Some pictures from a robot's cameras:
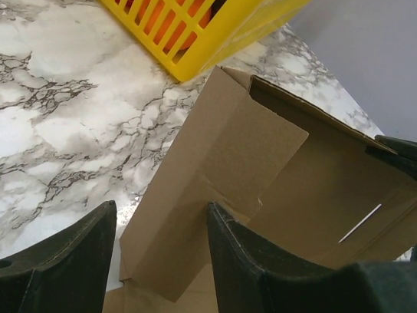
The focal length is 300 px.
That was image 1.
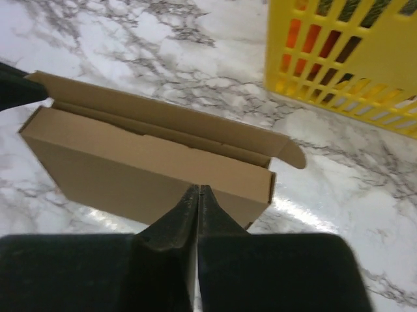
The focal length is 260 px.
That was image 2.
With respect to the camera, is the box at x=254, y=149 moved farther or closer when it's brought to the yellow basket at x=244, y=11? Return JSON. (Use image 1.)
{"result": "farther"}
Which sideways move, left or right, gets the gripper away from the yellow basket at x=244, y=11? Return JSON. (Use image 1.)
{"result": "left"}
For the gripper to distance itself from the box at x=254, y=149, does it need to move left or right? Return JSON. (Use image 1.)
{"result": "left"}
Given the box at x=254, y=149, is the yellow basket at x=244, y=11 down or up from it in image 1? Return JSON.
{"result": "up"}
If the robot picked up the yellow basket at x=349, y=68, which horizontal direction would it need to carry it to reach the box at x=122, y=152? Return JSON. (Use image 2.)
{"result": "left"}
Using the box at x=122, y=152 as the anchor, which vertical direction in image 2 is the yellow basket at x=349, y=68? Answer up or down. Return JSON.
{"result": "up"}
